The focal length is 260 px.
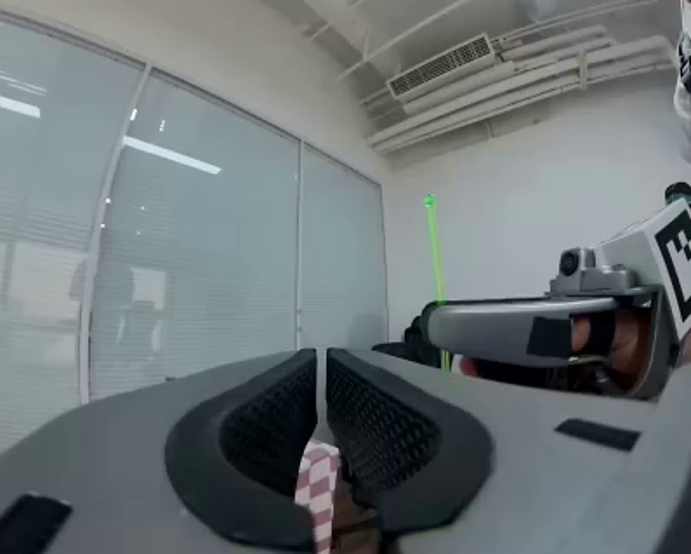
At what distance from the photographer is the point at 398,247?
7.789 feet

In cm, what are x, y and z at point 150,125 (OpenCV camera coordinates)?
(-89.4, -65.8, 86.5)

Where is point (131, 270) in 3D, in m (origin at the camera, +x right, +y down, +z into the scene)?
(-0.844, 0.009, 0.851)

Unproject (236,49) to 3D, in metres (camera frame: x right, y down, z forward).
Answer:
(-0.683, -1.439, 1.182)

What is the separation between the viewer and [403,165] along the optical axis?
96.47 inches

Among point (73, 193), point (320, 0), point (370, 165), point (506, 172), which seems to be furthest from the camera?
point (370, 165)

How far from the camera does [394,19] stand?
1.525 metres

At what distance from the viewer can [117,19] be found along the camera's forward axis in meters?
0.597

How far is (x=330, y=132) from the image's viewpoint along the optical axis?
74.04 inches

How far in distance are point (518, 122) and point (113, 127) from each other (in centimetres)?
288.7

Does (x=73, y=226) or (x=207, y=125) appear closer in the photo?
(x=73, y=226)

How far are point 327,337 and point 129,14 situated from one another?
2.231 m

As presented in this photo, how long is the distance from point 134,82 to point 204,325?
3.958ft

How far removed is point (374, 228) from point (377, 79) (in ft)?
5.079

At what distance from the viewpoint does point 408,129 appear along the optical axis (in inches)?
82.76

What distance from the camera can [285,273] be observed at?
1482 mm

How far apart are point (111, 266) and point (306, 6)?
2.350 m

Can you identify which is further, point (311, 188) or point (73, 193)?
point (311, 188)

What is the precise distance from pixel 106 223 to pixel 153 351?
0.552 m

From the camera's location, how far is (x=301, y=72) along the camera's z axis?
5.364ft

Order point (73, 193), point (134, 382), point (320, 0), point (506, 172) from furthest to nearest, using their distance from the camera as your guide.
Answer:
1. point (506, 172)
2. point (320, 0)
3. point (134, 382)
4. point (73, 193)

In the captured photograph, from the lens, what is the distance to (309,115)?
1.695 m

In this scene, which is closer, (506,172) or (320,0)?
(320,0)
